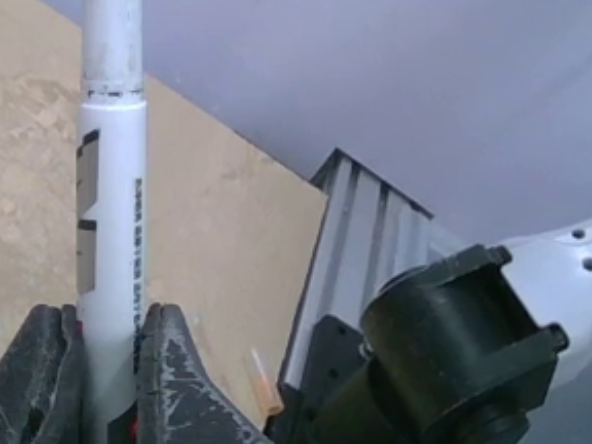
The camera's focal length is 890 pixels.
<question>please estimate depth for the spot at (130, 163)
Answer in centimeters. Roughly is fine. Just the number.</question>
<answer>12</answer>
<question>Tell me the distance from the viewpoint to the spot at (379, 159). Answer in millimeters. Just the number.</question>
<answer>743</answer>
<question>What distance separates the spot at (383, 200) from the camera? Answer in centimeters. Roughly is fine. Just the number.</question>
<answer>75</answer>
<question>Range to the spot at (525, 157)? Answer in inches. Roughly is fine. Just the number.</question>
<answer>28</answer>
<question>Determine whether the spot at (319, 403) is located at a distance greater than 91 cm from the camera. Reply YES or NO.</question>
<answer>NO</answer>
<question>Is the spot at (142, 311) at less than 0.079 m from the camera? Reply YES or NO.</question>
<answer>NO</answer>
